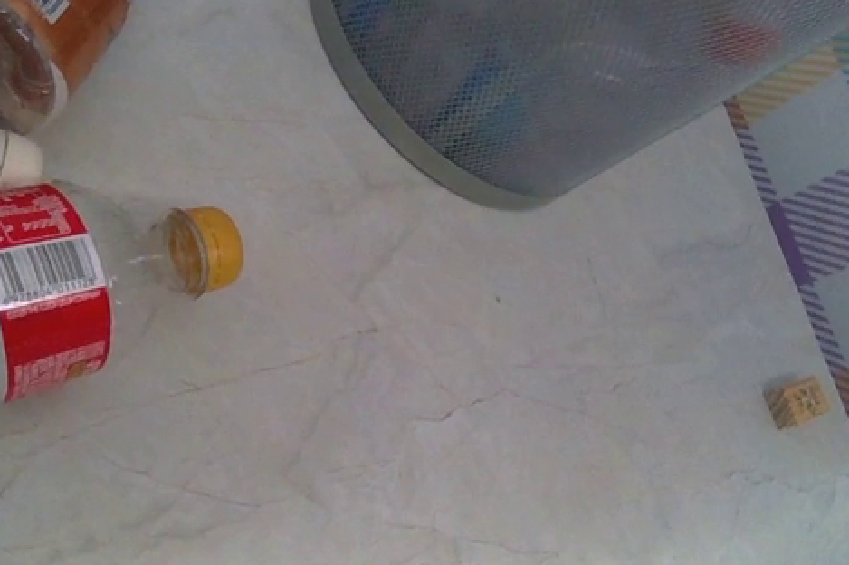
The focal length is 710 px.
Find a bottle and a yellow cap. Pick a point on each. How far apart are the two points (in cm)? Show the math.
Bottle: at (0, 29), depth ≈ 21.4 cm
Yellow cap: at (205, 247), depth ≈ 24.3 cm
Offset in the image plane ≈ 8.3 cm
Depth offset = 24.3 - 21.4 = 2.9 cm
Straight-line distance = √(offset in the image plane² + depth offset²) = √(8.3² + 2.9²) = 8.8 cm
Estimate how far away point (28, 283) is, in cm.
18.9
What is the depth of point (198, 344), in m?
0.28
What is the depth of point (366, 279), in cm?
34.0
